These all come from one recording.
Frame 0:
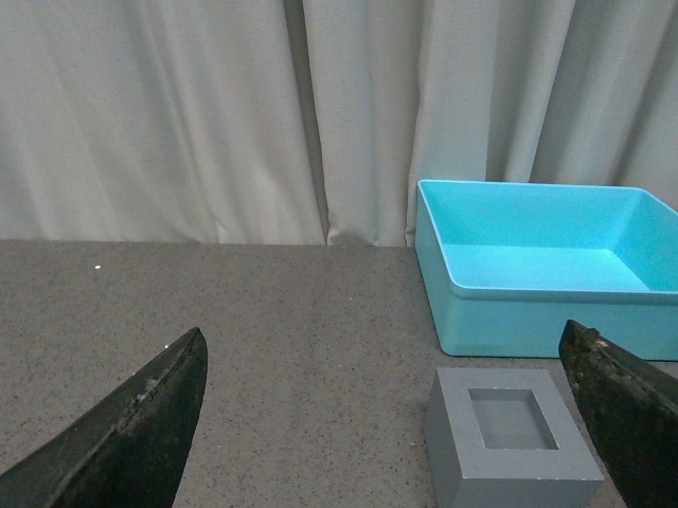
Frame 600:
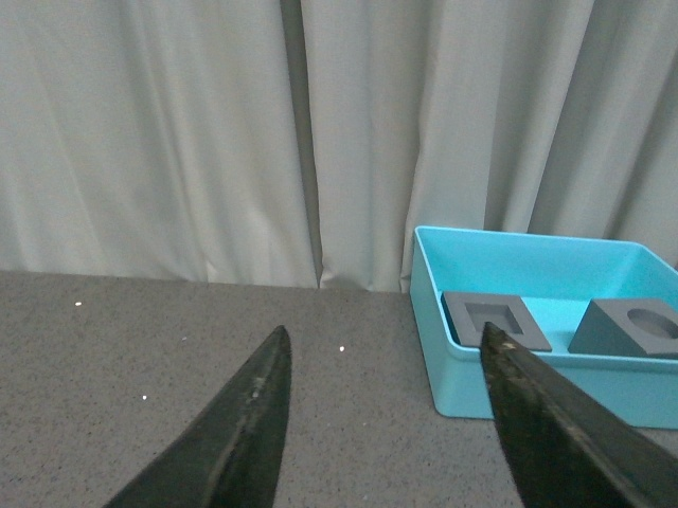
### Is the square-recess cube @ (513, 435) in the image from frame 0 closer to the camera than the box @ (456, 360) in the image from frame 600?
Yes.

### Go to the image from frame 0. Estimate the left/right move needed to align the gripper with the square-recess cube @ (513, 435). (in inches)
Right 4.6 inches.

